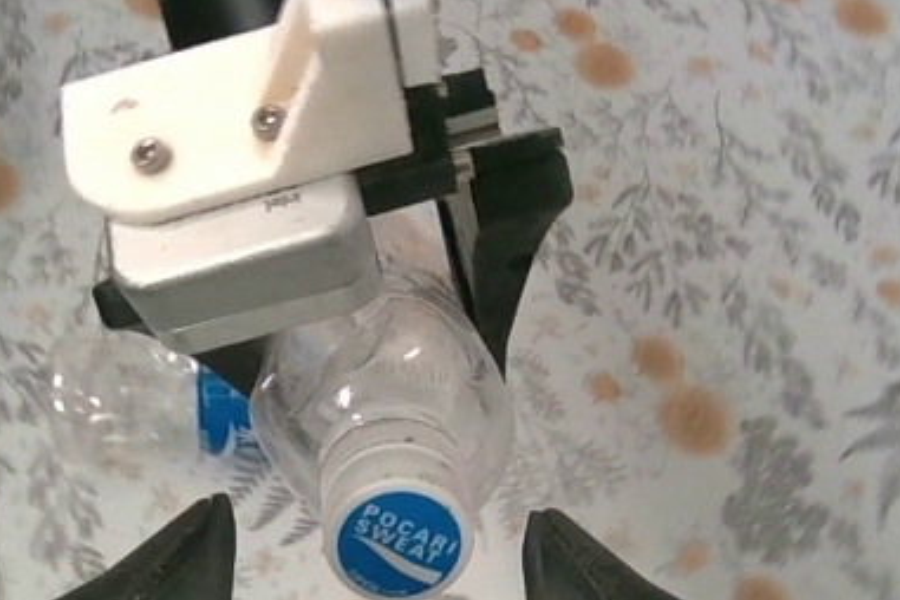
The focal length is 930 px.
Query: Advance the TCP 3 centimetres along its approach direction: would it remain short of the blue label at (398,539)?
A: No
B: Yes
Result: A: No
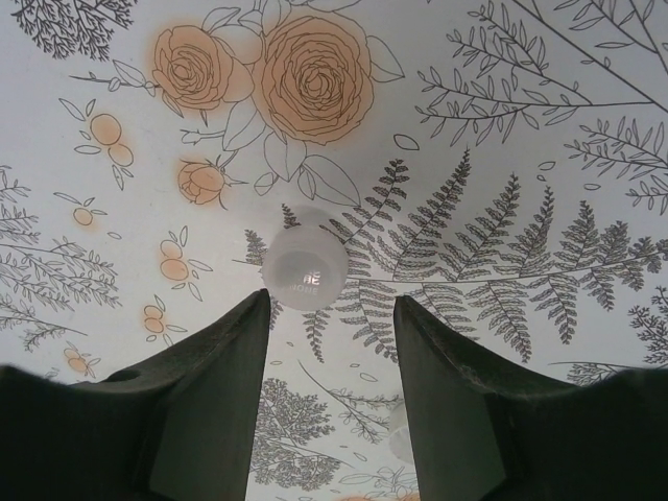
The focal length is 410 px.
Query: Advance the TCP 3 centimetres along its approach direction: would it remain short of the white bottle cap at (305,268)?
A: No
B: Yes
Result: A: No
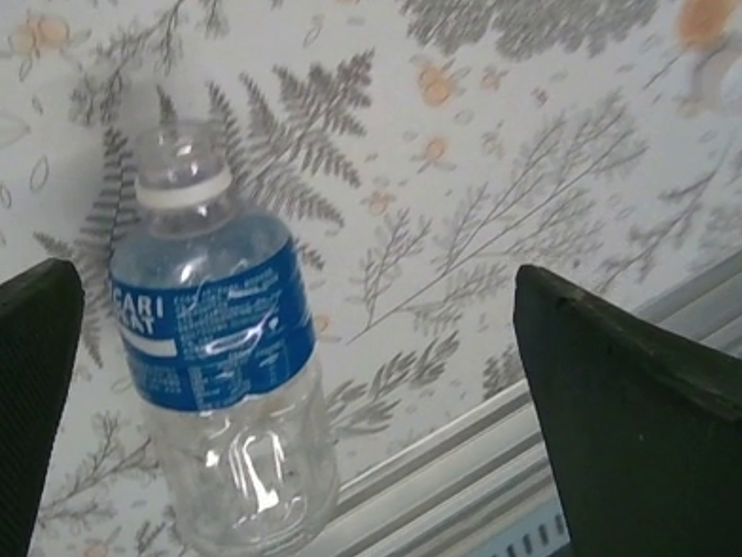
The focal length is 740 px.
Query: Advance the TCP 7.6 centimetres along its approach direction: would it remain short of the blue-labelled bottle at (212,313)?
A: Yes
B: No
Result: B: No
